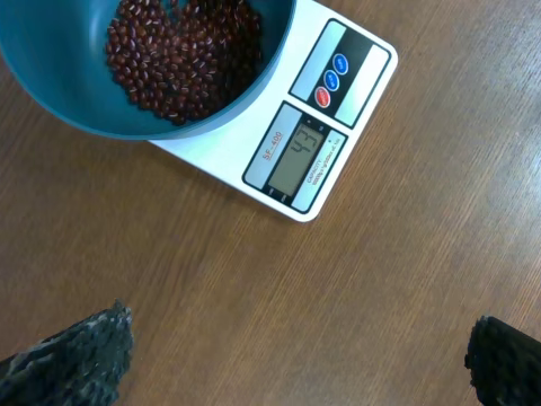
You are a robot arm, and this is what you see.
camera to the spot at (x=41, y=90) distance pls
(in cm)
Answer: 21.3 cm.
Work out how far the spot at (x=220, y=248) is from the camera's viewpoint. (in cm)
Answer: 29.4 cm.
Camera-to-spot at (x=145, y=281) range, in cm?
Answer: 29.9 cm.
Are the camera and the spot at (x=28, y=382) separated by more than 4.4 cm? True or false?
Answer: True.
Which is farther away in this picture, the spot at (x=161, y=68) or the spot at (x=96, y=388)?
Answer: The spot at (x=161, y=68).
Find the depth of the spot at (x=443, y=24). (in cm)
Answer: 28.5 cm.
